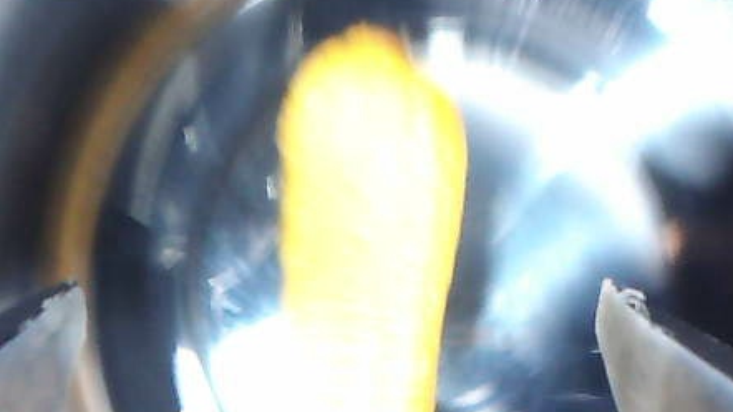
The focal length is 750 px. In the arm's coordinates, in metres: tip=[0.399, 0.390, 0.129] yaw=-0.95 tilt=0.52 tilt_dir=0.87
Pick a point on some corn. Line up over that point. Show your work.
Corn: at (368, 279)
Going straight down, the gripper lands at: (376, 293)
Offset right in the picture: about -0.002 m
Offset up in the picture: about 0.003 m
Picture right, in the arm's axes = (cos(yaw), sin(yaw)) = (cos(-0.95), sin(-0.95)) = (0.582, -0.813)
Picture up, in the arm's axes = (-sin(yaw), cos(yaw)) = (0.813, 0.582)
Move = offset right * picture right + offset up * picture up = -0.002 * (0.582, -0.813) + 0.003 * (0.813, 0.582) = (0.001, 0.003) m
Target = tip + move = (0.399, 0.390) + (0.001, 0.003) = (0.400, 0.393) m
Length of the move = sqrt(0.001^2 + 0.003^2) = 0.003 m
Already lined up (within 0.02 m)? 0.003 < 0.02, so yes
